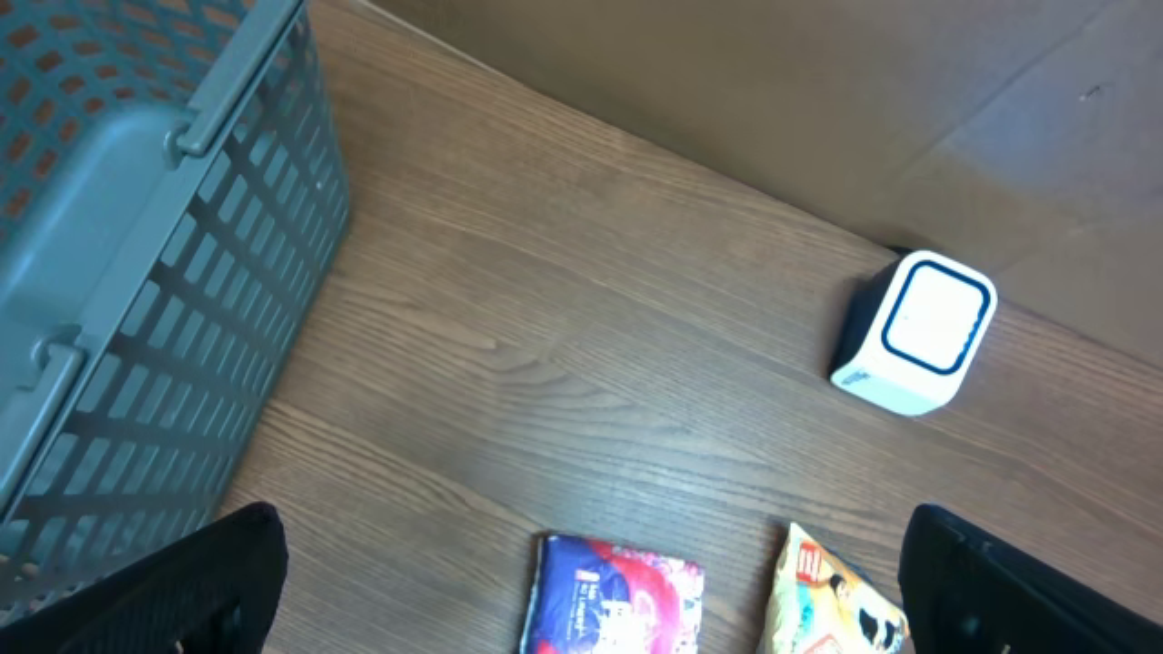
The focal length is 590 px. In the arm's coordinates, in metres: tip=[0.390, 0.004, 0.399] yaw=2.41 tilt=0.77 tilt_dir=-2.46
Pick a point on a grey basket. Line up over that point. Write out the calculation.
Grey basket: at (175, 182)
Where the gripper would land: (504, 516)
Offset right in the image ≈ -0.155 m
Offset up in the image ≈ 0.137 m
Image right, in the arm's axes = (cos(yaw), sin(yaw)) = (cos(2.41), sin(2.41)) = (-0.744, 0.668)
Image up, in the arm's axes = (-sin(yaw), cos(yaw)) = (-0.668, -0.744)
Move = offset right * image right + offset up * image up = -0.155 * (-0.744, 0.668) + 0.137 * (-0.668, -0.744) = (0.024, -0.205) m
New position = tip + move = (0.390, 0.004) + (0.024, -0.205) = (0.414, -0.201) m
Length of the move = sqrt(0.024^2 + (-0.205)^2) = 0.206 m
Lined up before moving (within 0.02 m)? 0.206 >= 0.02, so no
